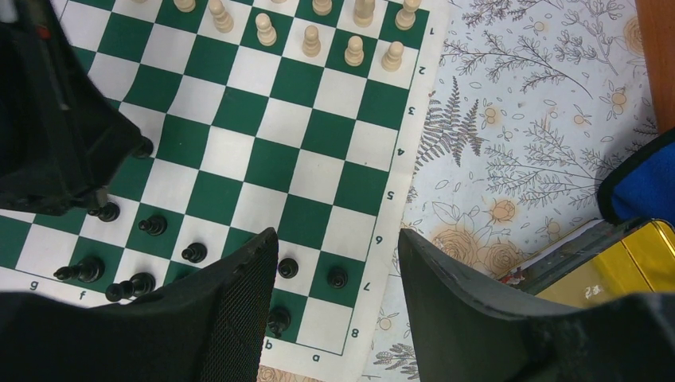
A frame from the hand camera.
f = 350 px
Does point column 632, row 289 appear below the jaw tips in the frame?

Yes.

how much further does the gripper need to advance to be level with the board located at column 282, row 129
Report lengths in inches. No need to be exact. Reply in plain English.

Along the tool axis, the board located at column 282, row 129 sits beyond the tool tip by 5 in.

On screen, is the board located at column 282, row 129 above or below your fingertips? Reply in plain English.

In the picture, the board located at column 282, row 129 is above the fingertips.

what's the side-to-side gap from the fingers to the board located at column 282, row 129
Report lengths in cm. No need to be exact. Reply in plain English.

The horizontal offset in the image from the tool tip to the board located at column 282, row 129 is 5 cm left.

